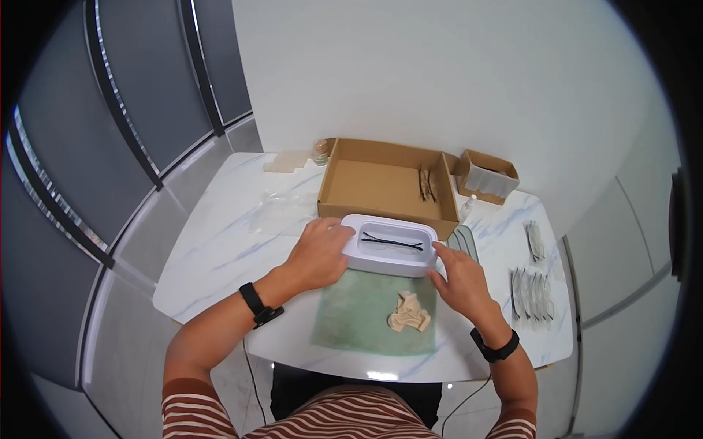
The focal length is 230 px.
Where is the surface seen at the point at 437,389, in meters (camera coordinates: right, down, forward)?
(0.261, 0.456, 0.454)

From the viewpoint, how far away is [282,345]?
0.392 m

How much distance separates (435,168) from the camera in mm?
638

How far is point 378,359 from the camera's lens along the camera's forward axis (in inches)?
14.72

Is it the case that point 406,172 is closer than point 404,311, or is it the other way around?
point 404,311

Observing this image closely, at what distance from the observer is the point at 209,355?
0.785 feet

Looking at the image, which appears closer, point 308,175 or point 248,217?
point 248,217

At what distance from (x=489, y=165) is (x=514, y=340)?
0.519m

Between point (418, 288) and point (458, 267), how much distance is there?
0.157 meters

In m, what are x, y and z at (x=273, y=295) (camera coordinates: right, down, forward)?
(-0.107, 0.110, 0.324)

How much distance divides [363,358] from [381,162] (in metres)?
0.538

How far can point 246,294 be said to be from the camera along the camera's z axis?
0.322 metres

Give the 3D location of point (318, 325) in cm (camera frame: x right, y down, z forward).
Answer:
(-4.9, 20.4, 41.8)

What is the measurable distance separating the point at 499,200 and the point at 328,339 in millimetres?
625

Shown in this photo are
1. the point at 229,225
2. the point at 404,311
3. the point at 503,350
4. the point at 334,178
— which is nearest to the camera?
the point at 503,350

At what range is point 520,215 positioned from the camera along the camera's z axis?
576 mm

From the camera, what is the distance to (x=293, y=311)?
1.422ft

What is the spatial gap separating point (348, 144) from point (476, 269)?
488 millimetres

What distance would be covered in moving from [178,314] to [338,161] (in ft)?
2.082

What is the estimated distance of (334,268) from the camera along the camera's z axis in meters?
0.371

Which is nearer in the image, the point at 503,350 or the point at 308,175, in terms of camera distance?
the point at 503,350

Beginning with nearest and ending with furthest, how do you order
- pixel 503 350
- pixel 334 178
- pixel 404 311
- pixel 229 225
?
pixel 503 350 < pixel 404 311 < pixel 229 225 < pixel 334 178

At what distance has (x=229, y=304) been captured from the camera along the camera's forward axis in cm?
30.1
